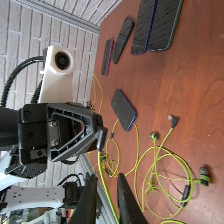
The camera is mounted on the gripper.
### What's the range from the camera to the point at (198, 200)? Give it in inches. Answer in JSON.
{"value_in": 8.3}

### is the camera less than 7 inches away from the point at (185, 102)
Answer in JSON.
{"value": false}

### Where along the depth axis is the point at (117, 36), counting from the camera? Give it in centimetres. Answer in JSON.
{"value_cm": 50.1}

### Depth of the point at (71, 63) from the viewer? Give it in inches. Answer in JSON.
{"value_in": 6.8}

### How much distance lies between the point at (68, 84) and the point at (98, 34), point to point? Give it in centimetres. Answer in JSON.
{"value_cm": 69.4}

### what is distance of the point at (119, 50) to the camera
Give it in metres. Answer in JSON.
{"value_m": 0.460}

